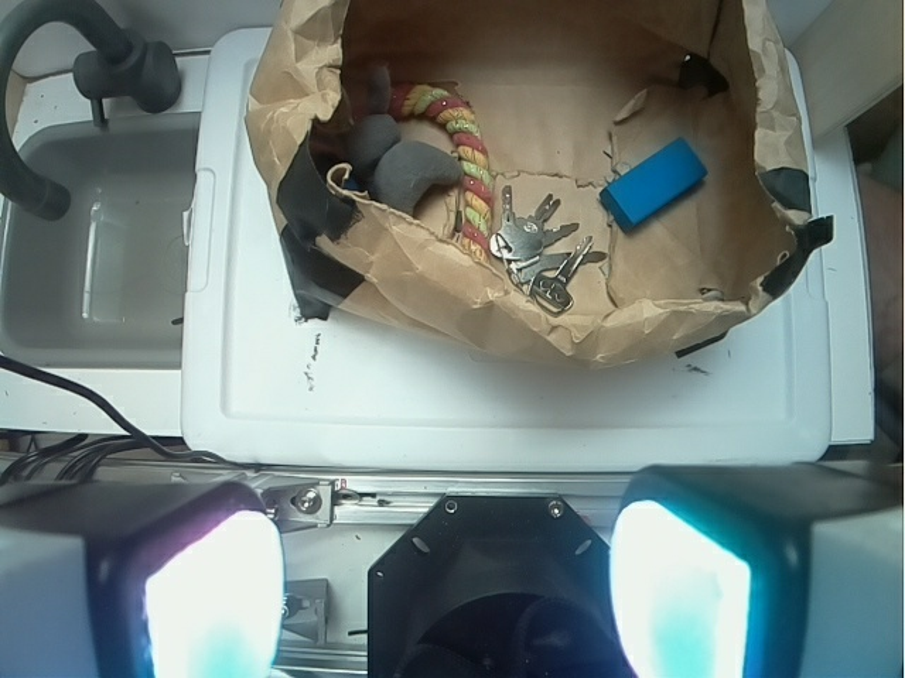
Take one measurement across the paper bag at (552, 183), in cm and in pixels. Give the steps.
True size ≈ 22.9 cm
Edge pixels: (266, 183), (809, 183)
Size in pixels = 809 - 266 = 543 px
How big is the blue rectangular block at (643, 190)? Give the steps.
True size ≈ 6.3 cm
Edge pixels: (612, 212), (696, 155)
Size in pixels = sqrt((696 - 612)^2 + (212 - 155)^2) = 102 px
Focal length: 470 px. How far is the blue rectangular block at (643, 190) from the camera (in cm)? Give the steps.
Distance = focal length * true size / size in pixels = 470 * 6.3 / 102 = 29.0 cm
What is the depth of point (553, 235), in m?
0.295
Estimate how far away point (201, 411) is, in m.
0.291
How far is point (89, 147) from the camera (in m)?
0.357
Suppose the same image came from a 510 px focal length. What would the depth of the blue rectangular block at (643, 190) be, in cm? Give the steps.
Distance = focal length * true size / size in pixels = 510 * 6.3 / 102 = 31.5 cm
